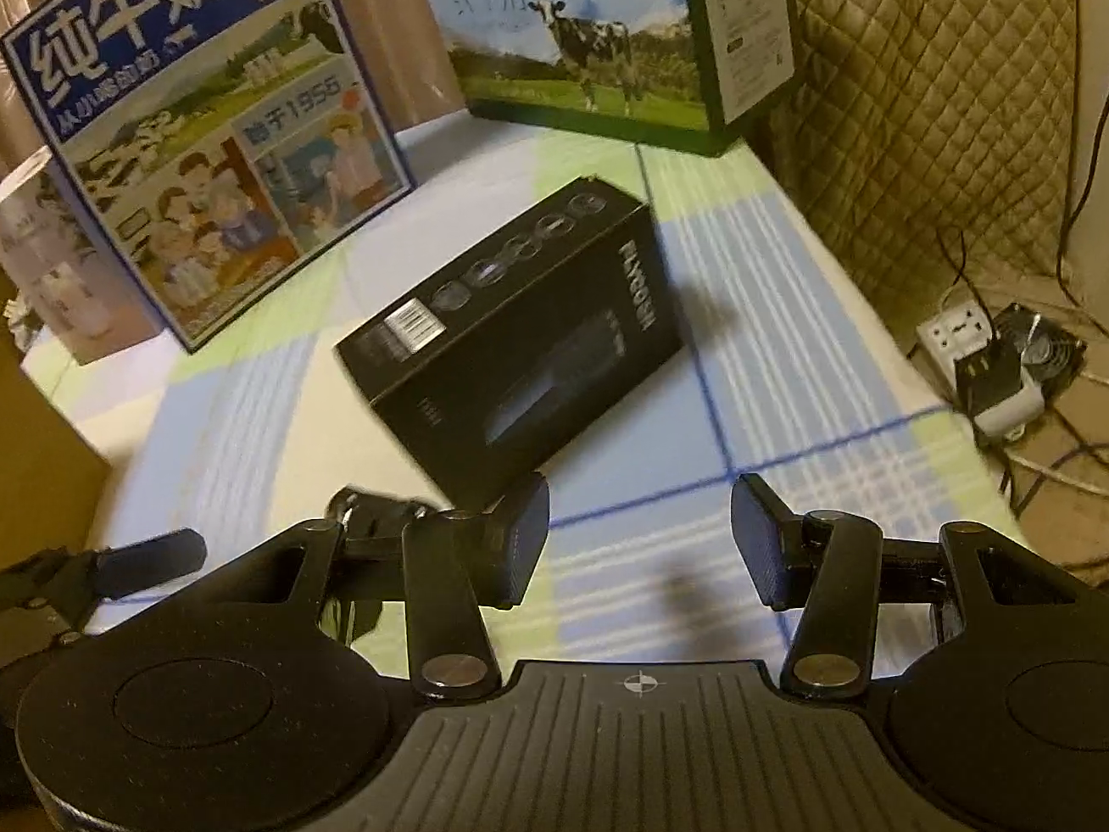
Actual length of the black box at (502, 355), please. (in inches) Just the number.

4.9

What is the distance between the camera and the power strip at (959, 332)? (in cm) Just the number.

57.3

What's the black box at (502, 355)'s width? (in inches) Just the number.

3.4

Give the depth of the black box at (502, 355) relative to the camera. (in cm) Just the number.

22.1

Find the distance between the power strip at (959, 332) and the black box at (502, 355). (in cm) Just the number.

50.5

